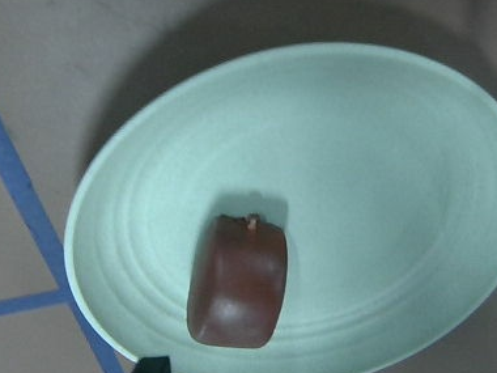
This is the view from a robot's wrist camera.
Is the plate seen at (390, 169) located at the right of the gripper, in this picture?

yes

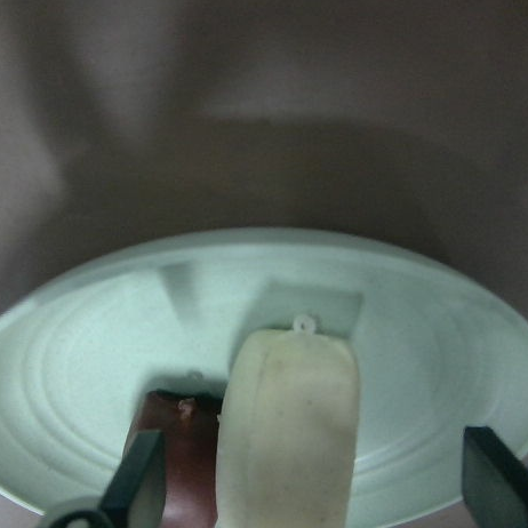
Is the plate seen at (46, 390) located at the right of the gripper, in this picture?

no

